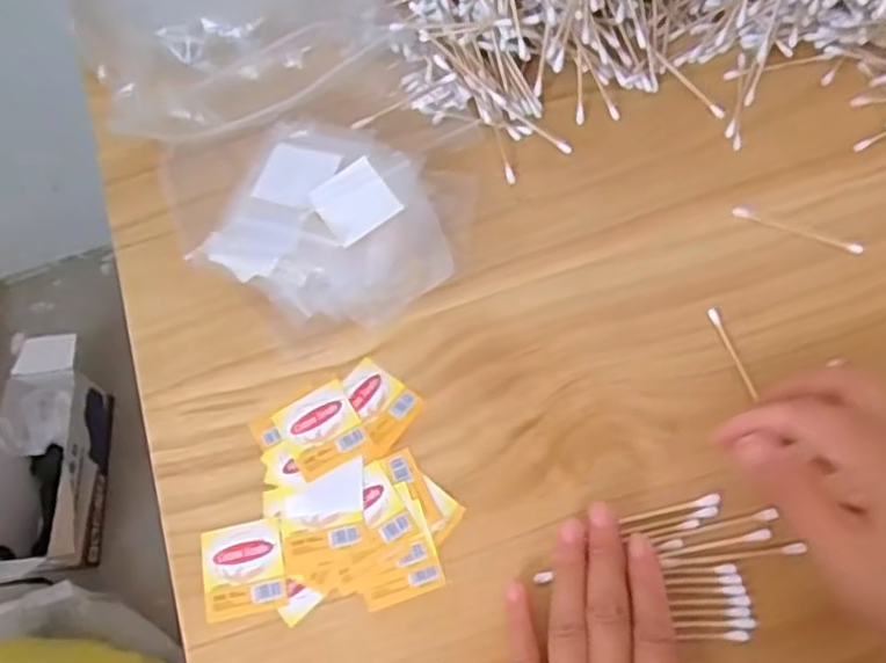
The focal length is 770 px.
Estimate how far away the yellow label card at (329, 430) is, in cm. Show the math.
Edge pixels: (329, 382), (369, 460)
Actual span ≈ 4.6 cm
Span in the image = √((369 - 329)² + (460 - 382)²) = 88 px
Distance from the camera = focal length × actual span / span in the image = 770 × 4.6 / 88 = 40.2 cm
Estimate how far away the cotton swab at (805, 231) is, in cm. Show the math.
Edge pixels: (732, 209), (863, 251)
Actual span ≈ 7.8 cm
Span in the image = √((863 - 732)² + (251 - 209)²) = 138 px
Distance from the camera = focal length × actual span / span in the image = 770 × 7.8 / 138 = 43.5 cm
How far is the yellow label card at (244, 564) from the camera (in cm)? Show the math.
Edge pixels: (245, 522), (244, 616)
Actual span ≈ 4.6 cm
Span in the image = √((245 - 244)² + (616 - 522)²) = 94 px
Distance from the camera = focal length × actual span / span in the image = 770 × 4.6 / 94 = 37.7 cm
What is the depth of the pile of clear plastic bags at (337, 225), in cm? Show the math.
Edge pixels: (259, 158), (452, 276)
Actual span ≈ 12.6 cm
Span in the image = √((452 - 259)² + (276 - 158)²) = 226 px
Distance from the camera = focal length × actual span / span in the image = 770 × 12.6 / 226 = 42.9 cm
